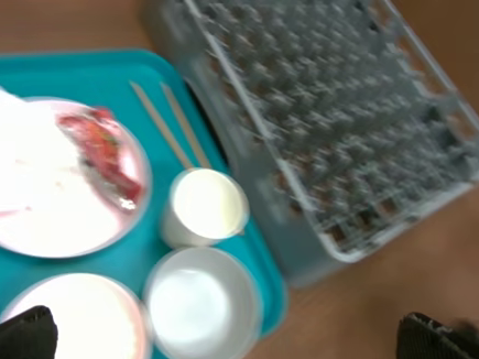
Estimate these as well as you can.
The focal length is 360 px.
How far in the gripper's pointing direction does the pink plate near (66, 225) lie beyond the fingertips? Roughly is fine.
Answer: 25 centimetres.
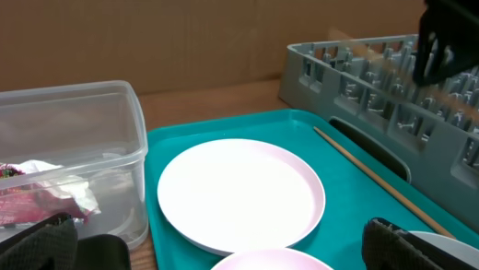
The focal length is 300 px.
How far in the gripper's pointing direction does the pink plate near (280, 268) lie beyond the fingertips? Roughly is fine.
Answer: 9 centimetres.
